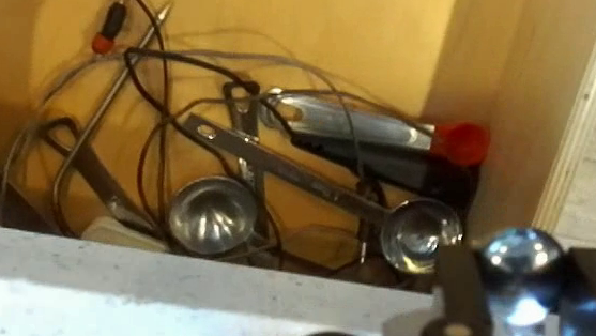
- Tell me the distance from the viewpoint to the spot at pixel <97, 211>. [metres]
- ~0.408 metres
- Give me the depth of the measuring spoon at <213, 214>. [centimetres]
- ~40.2 centimetres
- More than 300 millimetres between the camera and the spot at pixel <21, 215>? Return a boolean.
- True
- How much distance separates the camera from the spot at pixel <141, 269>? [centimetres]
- ~27.2 centimetres
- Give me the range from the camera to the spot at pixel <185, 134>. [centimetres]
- ~39.7 centimetres
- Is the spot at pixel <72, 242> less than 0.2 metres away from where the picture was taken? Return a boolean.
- False
